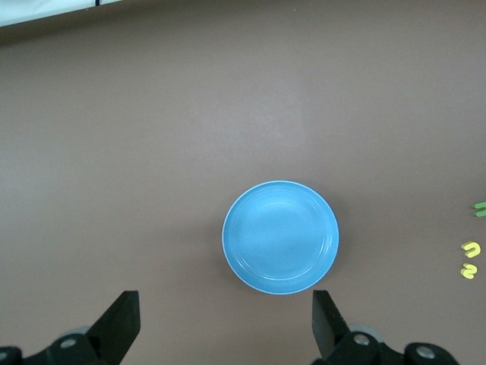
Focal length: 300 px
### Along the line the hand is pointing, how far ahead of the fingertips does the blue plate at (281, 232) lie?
0.350 m

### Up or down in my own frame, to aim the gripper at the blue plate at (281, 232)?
down

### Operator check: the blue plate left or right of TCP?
right

